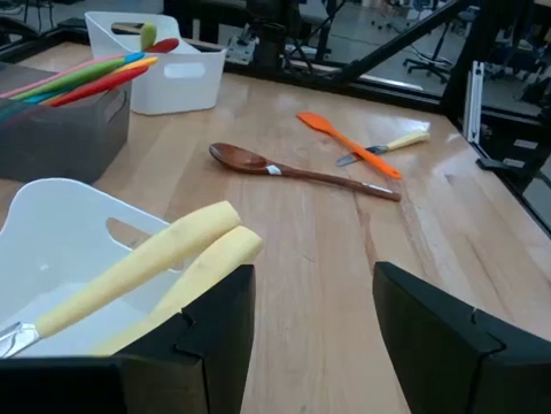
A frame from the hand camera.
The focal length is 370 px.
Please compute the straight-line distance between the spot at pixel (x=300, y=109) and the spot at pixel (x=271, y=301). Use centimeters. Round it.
Around 40 cm.

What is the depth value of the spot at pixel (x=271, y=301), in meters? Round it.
Around 0.28 m.

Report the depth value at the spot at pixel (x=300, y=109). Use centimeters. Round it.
Around 60 cm.

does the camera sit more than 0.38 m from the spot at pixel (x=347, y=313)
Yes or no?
No.

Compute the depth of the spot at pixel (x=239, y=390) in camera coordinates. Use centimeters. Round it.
Around 8 cm.

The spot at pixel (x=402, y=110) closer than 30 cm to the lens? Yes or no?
No.

